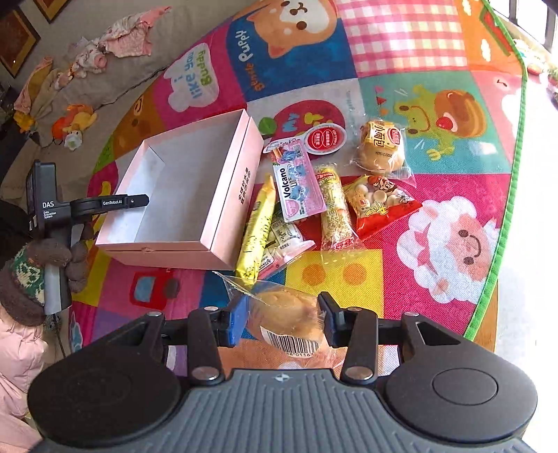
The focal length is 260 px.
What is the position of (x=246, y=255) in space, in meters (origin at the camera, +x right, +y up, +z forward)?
(-0.033, -0.018, 0.226)

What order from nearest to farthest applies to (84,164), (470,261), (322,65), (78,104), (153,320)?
(153,320) < (470,261) < (322,65) < (84,164) < (78,104)

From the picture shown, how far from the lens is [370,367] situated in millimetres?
59

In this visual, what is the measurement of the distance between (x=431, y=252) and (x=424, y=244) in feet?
0.036

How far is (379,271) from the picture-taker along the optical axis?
9.51 inches

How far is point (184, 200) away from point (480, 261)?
38.1 cm

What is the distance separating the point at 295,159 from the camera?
305mm

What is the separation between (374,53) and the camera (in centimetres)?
31.1

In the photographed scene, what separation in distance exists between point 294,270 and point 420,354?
20.9cm

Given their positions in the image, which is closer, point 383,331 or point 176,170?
point 383,331

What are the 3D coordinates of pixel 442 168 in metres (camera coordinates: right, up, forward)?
(0.194, 0.083, 0.269)

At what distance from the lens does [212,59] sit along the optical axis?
14.88 inches

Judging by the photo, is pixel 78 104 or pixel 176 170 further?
pixel 78 104

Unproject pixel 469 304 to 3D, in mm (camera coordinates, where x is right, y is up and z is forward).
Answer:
(179, -66, 198)

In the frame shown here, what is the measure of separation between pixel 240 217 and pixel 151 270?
15.3 cm

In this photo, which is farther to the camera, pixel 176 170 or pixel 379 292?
pixel 176 170

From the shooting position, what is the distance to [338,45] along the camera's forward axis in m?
0.317

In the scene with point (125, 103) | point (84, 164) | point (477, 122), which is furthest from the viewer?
point (125, 103)

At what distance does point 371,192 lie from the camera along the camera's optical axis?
25.9cm

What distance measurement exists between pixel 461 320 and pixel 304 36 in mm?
433

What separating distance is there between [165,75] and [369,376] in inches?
23.24

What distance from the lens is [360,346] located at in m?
0.070

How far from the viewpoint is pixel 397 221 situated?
258mm
